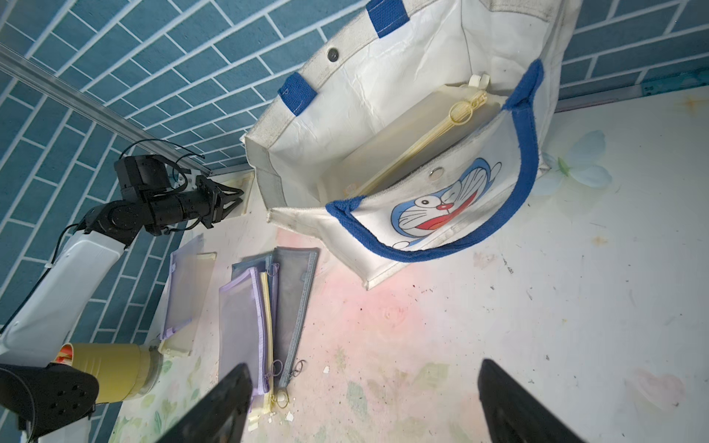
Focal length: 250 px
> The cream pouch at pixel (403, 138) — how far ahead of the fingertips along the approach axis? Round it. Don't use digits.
eleven inches
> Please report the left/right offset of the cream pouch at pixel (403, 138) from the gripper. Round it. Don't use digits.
right by two inches
